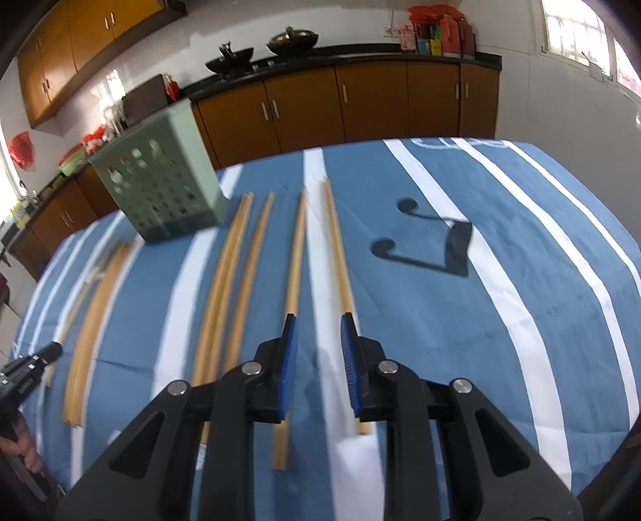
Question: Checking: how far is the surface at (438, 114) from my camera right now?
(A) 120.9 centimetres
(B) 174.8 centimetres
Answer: A

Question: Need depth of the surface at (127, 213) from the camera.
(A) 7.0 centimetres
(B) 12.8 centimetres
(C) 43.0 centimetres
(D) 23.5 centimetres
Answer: D

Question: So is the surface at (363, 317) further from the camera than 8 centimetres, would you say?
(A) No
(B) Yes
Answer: B

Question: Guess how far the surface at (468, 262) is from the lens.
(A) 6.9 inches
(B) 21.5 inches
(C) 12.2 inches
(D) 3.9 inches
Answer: A

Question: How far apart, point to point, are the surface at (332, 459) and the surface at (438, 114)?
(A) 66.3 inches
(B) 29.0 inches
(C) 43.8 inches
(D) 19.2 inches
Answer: A

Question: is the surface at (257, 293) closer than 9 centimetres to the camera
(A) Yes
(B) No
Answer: B

